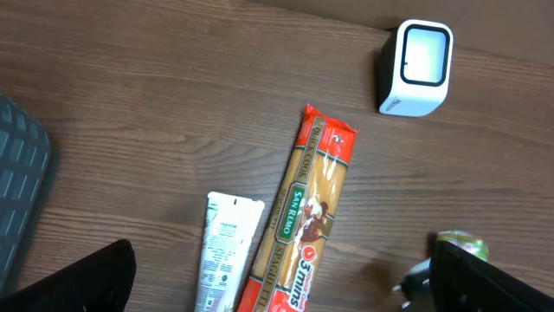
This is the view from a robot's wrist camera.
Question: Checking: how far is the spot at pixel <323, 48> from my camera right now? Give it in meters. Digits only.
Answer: 0.476

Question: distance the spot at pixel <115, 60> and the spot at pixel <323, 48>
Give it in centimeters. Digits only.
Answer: 32.8

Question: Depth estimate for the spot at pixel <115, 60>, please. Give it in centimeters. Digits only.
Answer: 41.8

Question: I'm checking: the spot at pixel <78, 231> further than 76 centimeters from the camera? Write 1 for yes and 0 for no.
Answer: 0

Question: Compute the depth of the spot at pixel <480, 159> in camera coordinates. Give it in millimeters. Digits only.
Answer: 465

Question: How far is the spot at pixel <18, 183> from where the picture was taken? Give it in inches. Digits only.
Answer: 11.7

